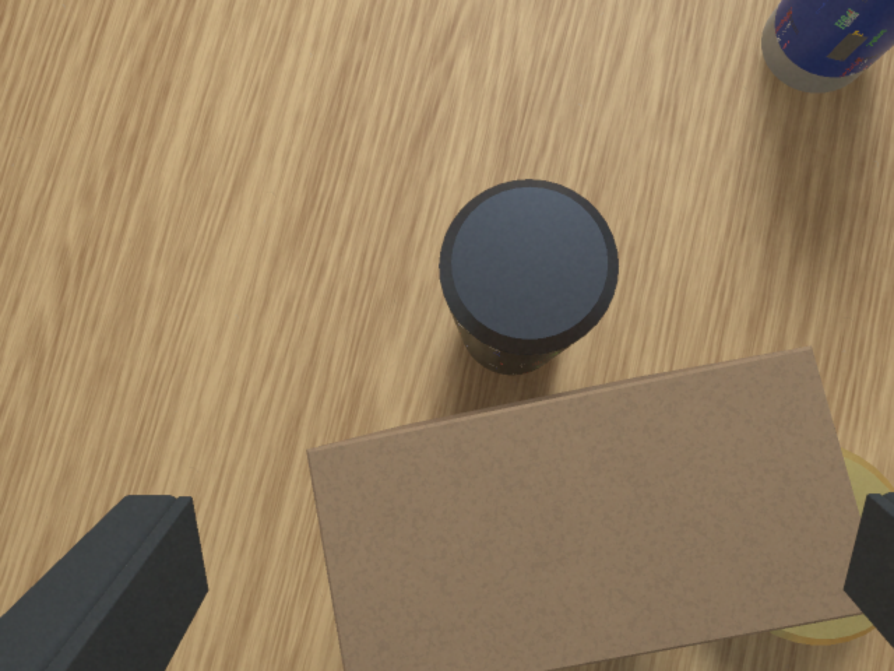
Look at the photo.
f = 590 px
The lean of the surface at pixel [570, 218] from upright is 90 deg.
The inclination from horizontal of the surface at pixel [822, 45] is 90 deg.
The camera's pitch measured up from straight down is 8 deg.
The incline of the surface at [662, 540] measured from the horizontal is 0 deg.
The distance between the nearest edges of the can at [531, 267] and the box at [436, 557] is 13 millimeters.
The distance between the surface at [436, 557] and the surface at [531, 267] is 83 millimeters.
